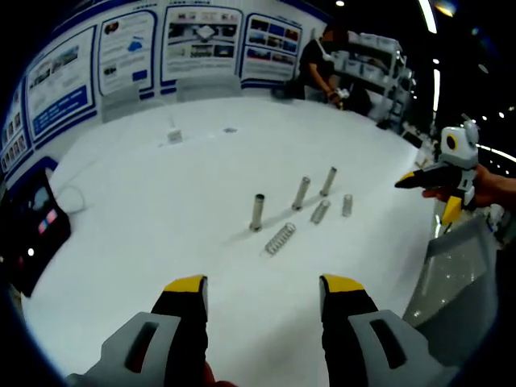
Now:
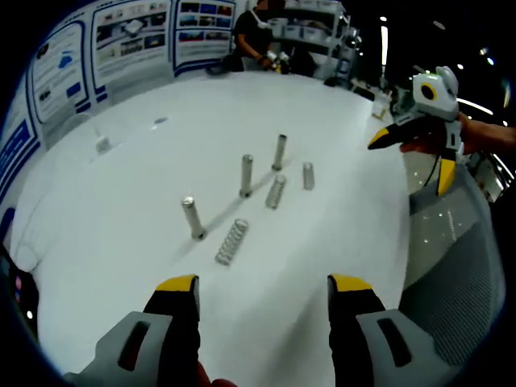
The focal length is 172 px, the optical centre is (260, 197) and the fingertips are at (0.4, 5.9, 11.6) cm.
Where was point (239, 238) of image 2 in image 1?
[286, 237]
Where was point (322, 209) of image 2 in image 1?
[353, 233]
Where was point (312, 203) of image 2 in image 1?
[347, 228]
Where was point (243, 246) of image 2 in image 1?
[287, 244]
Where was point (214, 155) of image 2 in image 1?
[276, 171]
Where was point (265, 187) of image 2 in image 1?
[312, 206]
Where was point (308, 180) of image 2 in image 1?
[346, 208]
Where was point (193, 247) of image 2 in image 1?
[249, 236]
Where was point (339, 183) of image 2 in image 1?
[371, 216]
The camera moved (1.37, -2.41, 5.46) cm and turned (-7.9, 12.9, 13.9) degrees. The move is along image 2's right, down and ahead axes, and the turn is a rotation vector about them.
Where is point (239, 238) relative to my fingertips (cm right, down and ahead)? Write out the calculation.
Same point in image 1: (286, 237)
Lens distortion: small
With the camera's turn undone = (286, 237) rotated by (7.9, -12.9, -13.9) degrees = (253, 210)
Disparity in y = 210 − 238 = -28 px
Pixels from centre = 210 − 197 = 13 px
Depth = (focal length × move down − pixels from centre × move ahead) / disparity = (172 × (-2.41) − 13 × 5.46) / (-28) = (-414.52 − 70.98) / (-28) = -485.5 / (-28) = 17.3 cm
Right of the camera = (x − centre x) × depth / focal length = (239 − 260) × 17.3 / 172 = -2.1 cm
Down from the camera = (y − centre y) × depth / focal length = (238 − 197) × 17.3 / 172 = 4.1 cm
Offset = (right, down, depth) − fingertips = (-2.1, 4.1, 17.3) − (0.4, 5.9, 11.6) = (-2.5, -1.8, 5.7) cm
Between the fingers? no
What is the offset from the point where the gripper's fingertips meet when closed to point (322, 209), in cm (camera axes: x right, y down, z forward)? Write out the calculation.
Same point in image 1: (353, 233)
Lens distortion: too large to triangulate
Depth ≈ 21.9 cm
Right of the camera ≈ 8.3 cm
Down from the camera ≈ 1.6 cm
Offset = (right, down, depth) − fingertips = (8.3, 1.6, 21.9) − (0.4, 5.9, 11.6) = (7.9, -4.3, 10.3) cm
Between the fingers? no
